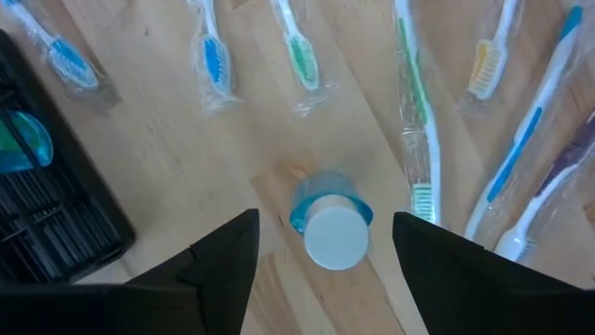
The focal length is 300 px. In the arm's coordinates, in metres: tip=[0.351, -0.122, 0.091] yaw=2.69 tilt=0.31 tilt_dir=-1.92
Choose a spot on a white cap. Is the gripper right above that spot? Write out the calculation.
White cap: pixel (336, 233)
Spot straight below the gripper: (327, 218)
Error right in the picture ≈ 0.003 m
Error up in the picture ≈ -0.005 m
Picture right, in the arm's axes = (cos(yaw), sin(yaw)) = (cos(2.69), sin(2.69)) = (-0.900, 0.436)
Picture up, in the arm's axes = (-sin(yaw), cos(yaw)) = (-0.436, -0.900)
Move = error right * picture right + error up * picture up = 0.003 * (-0.900, 0.436) + (-0.005) * (-0.436, -0.900) = (-0.001, 0.006) m
Goal = tip + move = (0.351, -0.122) + (-0.001, 0.006) = (0.350, -0.116) m
Distance to move = sqrt((-0.001)^2 + 0.006^2) = 0.006 m
Lined up (within 0.02 m)? 0.006 < 0.02, so yes
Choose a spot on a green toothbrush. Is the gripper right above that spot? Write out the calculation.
Green toothbrush: pixel (302, 56)
Spot straight below the gripper: (327, 218)
Error right in the picture ≈ -0.011 m
Error up in the picture ≈ 0.088 m
Picture right, in the arm's axes = (cos(yaw), sin(yaw)) = (cos(2.69), sin(2.69)) = (-0.900, 0.436)
Picture up, in the arm's axes = (-sin(yaw), cos(yaw)) = (-0.436, -0.900)
Move = error right * picture right + error up * picture up = -0.011 * (-0.900, 0.436) + 0.088 * (-0.436, -0.900) = (-0.028, -0.084) m
Goal = tip + move = (0.351, -0.122) + (-0.028, -0.084) = (0.323, -0.206) m
Distance to move = sqrt((-0.028)^2 + (-0.084)^2) = 0.089 m
Lined up (within 0.02 m)? 0.089 >= 0.02, so no
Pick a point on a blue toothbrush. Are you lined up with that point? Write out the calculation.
Blue toothbrush: pixel (71, 65)
Spot straight below the gripper: (327, 218)
Error right in the picture ≈ -0.148 m
Error up in the picture ≈ 0.079 m
Picture right, in the arm's axes = (cos(yaw), sin(yaw)) = (cos(2.69), sin(2.69)) = (-0.900, 0.436)
Picture up, in the arm's axes = (-sin(yaw), cos(yaw)) = (-0.436, -0.900)
Move = error right * picture right + error up * picture up = -0.148 * (-0.900, 0.436) + 0.079 * (-0.436, -0.900) = (0.099, -0.136) m
Goal = tip + move = (0.351, -0.122) + (0.099, -0.136) = (0.450, -0.258) m
Distance to move = sqrt(0.099^2 + (-0.136)^2) = 0.168 m
Lined up (within 0.02 m)? 0.168 >= 0.02, so no
